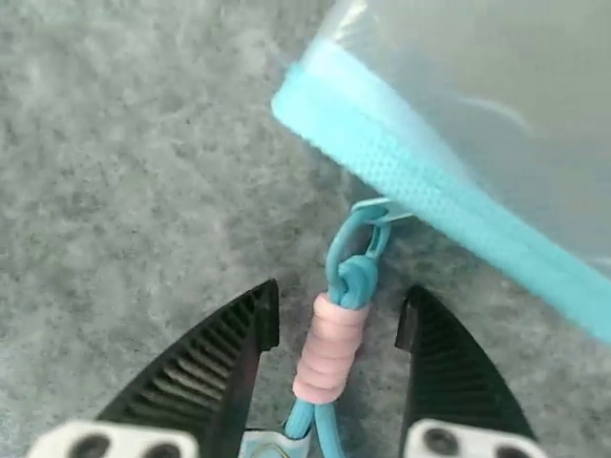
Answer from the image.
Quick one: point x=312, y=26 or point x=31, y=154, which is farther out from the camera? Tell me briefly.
Looks like point x=31, y=154.
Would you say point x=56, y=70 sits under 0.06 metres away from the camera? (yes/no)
No.
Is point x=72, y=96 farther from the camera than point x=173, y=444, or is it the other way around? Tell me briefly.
Point x=72, y=96, I'd say.
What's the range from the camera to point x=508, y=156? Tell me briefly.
It's 0.108 metres away.
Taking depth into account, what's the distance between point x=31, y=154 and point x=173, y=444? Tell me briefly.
About 0.105 metres, straight-line.
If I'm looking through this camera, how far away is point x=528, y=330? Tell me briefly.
Around 0.119 metres.
